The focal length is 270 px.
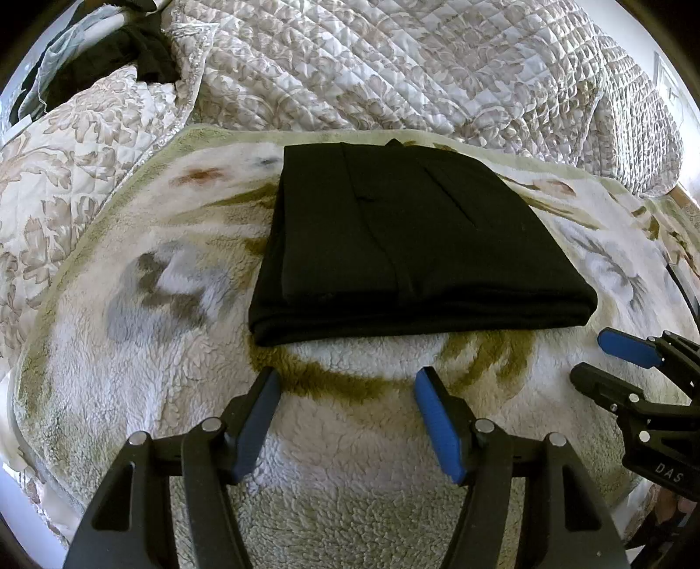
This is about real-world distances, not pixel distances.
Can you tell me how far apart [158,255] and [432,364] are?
19.1 cm

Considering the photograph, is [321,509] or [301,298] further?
[301,298]

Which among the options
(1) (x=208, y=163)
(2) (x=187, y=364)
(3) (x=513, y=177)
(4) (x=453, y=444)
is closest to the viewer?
(4) (x=453, y=444)

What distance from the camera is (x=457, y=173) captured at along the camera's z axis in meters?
0.19

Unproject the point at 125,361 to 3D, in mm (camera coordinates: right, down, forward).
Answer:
(-119, 33, 106)

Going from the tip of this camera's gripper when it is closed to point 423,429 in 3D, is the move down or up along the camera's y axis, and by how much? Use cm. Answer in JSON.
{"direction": "down", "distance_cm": 2.0}

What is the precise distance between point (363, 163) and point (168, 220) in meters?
0.17

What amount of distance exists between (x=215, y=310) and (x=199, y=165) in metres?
0.22

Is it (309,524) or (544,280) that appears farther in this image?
(544,280)

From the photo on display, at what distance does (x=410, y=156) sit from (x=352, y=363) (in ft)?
0.60

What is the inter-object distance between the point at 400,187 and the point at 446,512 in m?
0.19

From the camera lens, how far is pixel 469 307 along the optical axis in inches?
4.70

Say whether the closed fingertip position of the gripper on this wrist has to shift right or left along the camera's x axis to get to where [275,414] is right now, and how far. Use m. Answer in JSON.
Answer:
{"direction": "left", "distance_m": 0.030}

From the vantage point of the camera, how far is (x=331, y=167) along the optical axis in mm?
183

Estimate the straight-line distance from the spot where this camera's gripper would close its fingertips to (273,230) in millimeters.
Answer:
101

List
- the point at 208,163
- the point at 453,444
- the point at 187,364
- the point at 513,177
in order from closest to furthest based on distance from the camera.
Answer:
the point at 453,444
the point at 187,364
the point at 208,163
the point at 513,177

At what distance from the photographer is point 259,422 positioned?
85 mm

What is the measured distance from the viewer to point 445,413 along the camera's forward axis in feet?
0.26

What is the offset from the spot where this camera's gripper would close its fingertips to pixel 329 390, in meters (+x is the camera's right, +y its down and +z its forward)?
(-0.007, 0.005, -0.016)

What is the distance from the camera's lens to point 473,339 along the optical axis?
128 millimetres

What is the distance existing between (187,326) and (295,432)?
7.9cm

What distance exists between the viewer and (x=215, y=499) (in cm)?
4.4

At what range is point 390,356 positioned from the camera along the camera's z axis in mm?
127

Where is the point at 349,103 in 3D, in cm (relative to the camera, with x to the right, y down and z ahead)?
(0.6, -31.1, 34.2)

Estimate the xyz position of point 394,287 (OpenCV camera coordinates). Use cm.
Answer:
(2.1, -0.5, 11.3)

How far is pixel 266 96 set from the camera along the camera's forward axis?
1.054 feet

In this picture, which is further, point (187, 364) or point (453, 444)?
point (187, 364)
